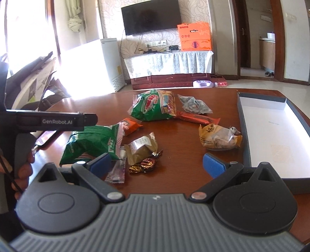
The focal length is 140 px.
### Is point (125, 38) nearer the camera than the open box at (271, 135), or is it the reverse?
open box at (271, 135)

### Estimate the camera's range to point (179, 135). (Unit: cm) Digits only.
31.1

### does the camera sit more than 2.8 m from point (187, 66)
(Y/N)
N

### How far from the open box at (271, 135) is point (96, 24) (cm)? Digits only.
292.6

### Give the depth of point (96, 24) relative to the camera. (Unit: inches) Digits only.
81.8

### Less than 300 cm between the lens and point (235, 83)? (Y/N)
Y

